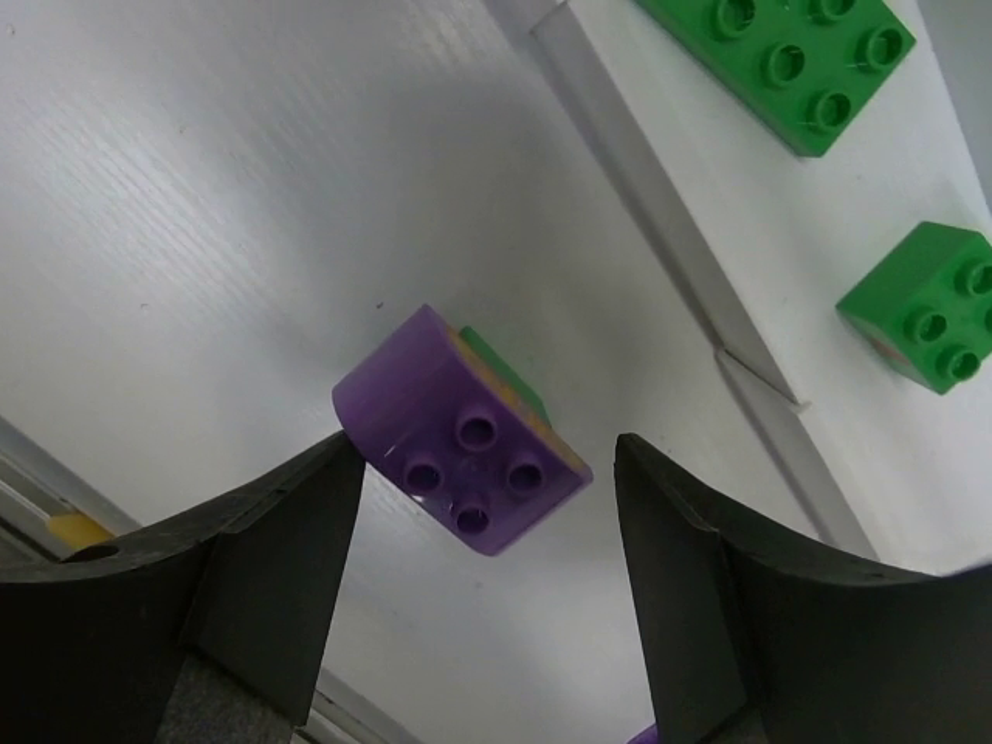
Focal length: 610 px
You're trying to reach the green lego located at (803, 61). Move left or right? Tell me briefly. It's right for the green lego located at (803, 61).
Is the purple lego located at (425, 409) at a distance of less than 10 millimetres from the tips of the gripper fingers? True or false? false
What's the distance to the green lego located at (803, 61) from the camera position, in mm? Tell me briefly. 133 millimetres from the camera.
